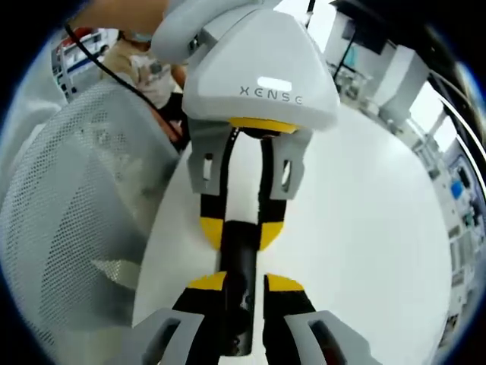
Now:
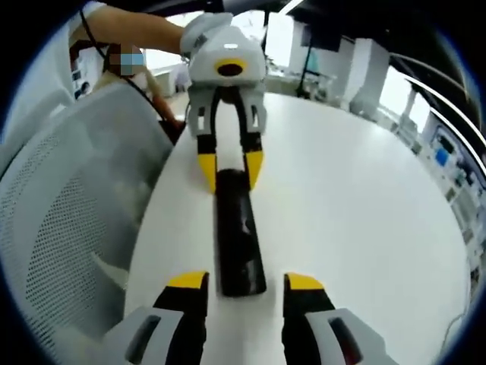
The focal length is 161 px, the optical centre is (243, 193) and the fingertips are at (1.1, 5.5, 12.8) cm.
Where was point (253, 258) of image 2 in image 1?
[246, 331]
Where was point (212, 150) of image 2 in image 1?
[218, 211]
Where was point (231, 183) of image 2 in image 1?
[239, 242]
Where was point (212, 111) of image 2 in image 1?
[224, 159]
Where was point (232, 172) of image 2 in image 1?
[243, 225]
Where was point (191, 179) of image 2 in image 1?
[194, 224]
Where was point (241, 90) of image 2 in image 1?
[275, 138]
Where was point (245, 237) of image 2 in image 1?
[242, 312]
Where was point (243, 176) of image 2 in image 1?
[254, 234]
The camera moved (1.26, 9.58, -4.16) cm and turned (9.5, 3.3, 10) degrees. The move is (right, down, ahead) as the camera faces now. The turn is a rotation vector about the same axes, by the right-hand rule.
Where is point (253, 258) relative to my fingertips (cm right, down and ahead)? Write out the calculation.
Match in image 1: (246, 331)
Lens distortion: too large to triangulate
Depth by eye ≈ 13.6 cm
Right of the camera ≈ 0.9 cm
Down from the camera ≈ 5.8 cm
From the fingertips = (right, down, depth) - fingertips = (0.9, 5.8, 13.6) - (1.1, 5.5, 12.8) = (-0.2, 0.3, 0.8) cm
Between the fingers? maybe
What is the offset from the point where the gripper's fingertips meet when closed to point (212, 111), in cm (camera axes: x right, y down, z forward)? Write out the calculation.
Match in image 1: (224, 159)
Lens distortion: too large to triangulate
Depth by eye ≈ 16.9 cm
Right of the camera ≈ -3.7 cm
Down from the camera ≈ -9.7 cm
From the fingertips = (right, down, depth) - fingertips = (-3.7, -9.7, 16.9) - (1.1, 5.5, 12.8) = (-4.8, -15.2, 4.1) cm
Between the fingers? no
